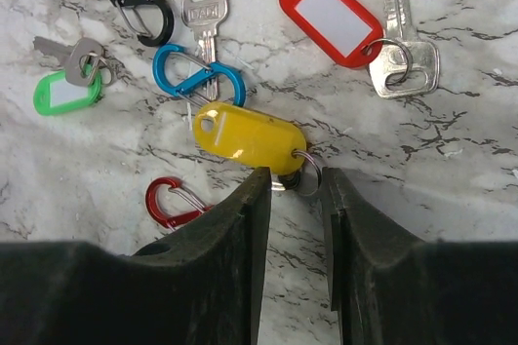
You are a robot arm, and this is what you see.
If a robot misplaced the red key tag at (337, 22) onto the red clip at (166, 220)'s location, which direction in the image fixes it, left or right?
right

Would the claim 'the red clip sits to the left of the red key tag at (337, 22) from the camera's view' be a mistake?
no

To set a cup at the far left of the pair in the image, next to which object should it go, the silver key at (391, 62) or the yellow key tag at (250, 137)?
the yellow key tag

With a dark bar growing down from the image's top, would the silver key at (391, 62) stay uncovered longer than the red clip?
no

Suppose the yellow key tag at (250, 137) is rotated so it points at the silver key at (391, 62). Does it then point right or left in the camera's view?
right

